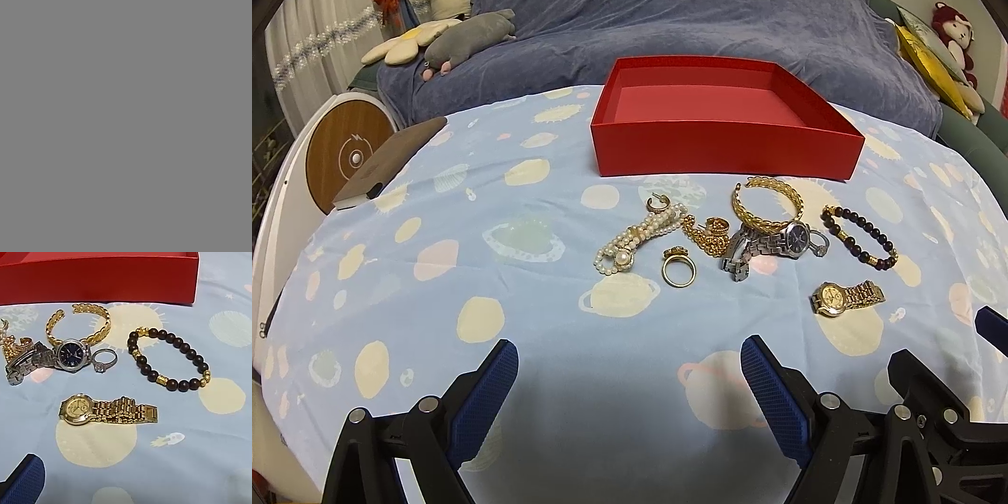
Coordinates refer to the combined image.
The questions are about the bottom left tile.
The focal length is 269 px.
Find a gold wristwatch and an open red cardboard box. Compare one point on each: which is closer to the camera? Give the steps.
Gold wristwatch: at (108, 411), depth: about 17.1 cm
Open red cardboard box: at (90, 280), depth: about 23.7 cm
Comparison: 17.1 < 23.7
Answer: gold wristwatch
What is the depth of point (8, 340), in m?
0.22
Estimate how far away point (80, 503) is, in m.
0.14
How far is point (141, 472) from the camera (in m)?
0.15
